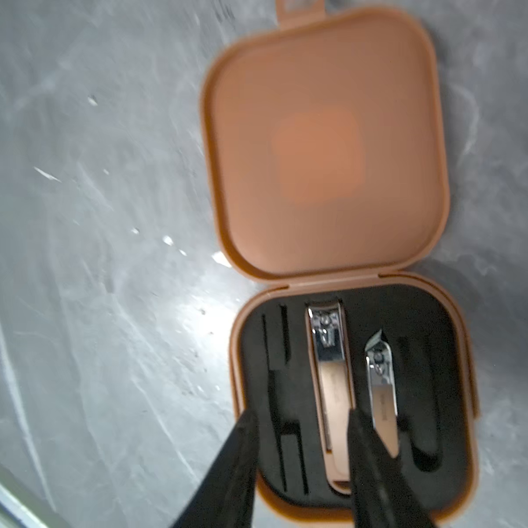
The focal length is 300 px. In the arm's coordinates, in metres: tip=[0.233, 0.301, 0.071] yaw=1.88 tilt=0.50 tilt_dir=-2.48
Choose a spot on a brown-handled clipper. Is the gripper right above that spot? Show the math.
Brown-handled clipper: pixel (326, 316)
Going straight down, the gripper lands at: (307, 375)
Error right in the picture ~ 0.009 m
Error up in the picture ~ 0.027 m
Picture right, in the arm's axes = (cos(yaw), sin(yaw)) = (cos(1.88), sin(1.88)) = (-0.304, 0.953)
Picture up, in the arm's axes = (-sin(yaw), cos(yaw)) = (-0.953, -0.304)
Move = error right * picture right + error up * picture up = 0.009 * (-0.304, 0.953) + 0.027 * (-0.953, -0.304) = (-0.028, 0.000) m
Target = tip + move = (0.233, 0.301) + (-0.028, 0.000) = (0.205, 0.301) m
Length of the move = sqrt((-0.028)**2 + 0.000**2) = 0.028 m
Lined up (within 0.02 m)? 0.028 >= 0.02, so no
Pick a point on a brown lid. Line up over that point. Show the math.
Brown lid: pixel (323, 116)
Going straight down, the gripper lands at: (307, 375)
Error right in the picture ~ 0.006 m
Error up in the picture ~ 0.112 m
Picture right, in the arm's axes = (cos(yaw), sin(yaw)) = (cos(1.88), sin(1.88)) = (-0.304, 0.953)
Picture up, in the arm's axes = (-sin(yaw), cos(yaw)) = (-0.953, -0.304)
Move = error right * picture right + error up * picture up = 0.006 * (-0.304, 0.953) + 0.112 * (-0.953, -0.304) = (-0.109, -0.028) m
Target = tip + move = (0.233, 0.301) + (-0.109, -0.028) = (0.124, 0.273) m
Length of the move = sqrt((-0.109)**2 + (-0.028)**2) = 0.113 m
Already lined up (within 0.02 m)? 0.113 >= 0.02, so no
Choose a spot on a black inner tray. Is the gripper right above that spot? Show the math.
Black inner tray: pixel (399, 309)
Going straight down, the gripper lands at: (307, 375)
Error right in the picture ~ 0.041 m
Error up in the picture ~ 0.031 m
Picture right, in the arm's axes = (cos(yaw), sin(yaw)) = (cos(1.88), sin(1.88)) = (-0.304, 0.953)
Picture up, in the arm's axes = (-sin(yaw), cos(yaw)) = (-0.953, -0.304)
Move = error right * picture right + error up * picture up = 0.041 * (-0.304, 0.953) + 0.031 * (-0.953, -0.304) = (-0.042, 0.030) m
Target = tip + move = (0.233, 0.301) + (-0.042, 0.030) = (0.191, 0.331) m
Length of the move = sqrt((-0.042)**2 + 0.030**2) = 0.052 m
Lined up (within 0.02 m)? 0.052 >= 0.02, so no
